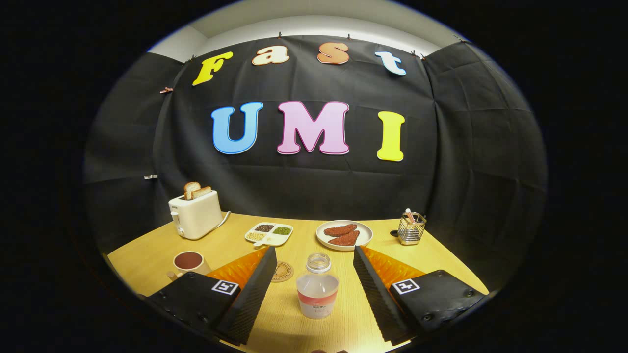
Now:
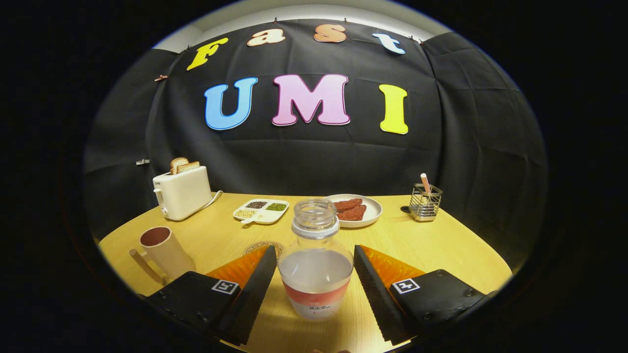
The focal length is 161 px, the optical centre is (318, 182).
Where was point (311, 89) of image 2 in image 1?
[313, 118]
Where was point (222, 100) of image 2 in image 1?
[229, 123]
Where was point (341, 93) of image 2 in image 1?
[341, 122]
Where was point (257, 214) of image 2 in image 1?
[266, 237]
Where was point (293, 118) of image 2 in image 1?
[297, 147]
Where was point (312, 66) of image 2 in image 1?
[315, 92]
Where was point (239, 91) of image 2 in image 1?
[245, 116]
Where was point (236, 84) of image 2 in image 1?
[242, 108]
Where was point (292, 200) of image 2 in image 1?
[295, 225]
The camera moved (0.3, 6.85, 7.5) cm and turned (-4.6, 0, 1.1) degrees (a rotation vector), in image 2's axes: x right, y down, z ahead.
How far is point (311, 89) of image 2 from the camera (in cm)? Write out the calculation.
Same point in image 1: (313, 118)
Lens distortion: too large to triangulate
Estimated depth ≈ 59.3 cm
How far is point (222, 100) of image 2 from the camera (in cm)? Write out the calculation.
Same point in image 1: (229, 123)
Lens distortion: too large to triangulate
Estimated depth ≈ 58.2 cm
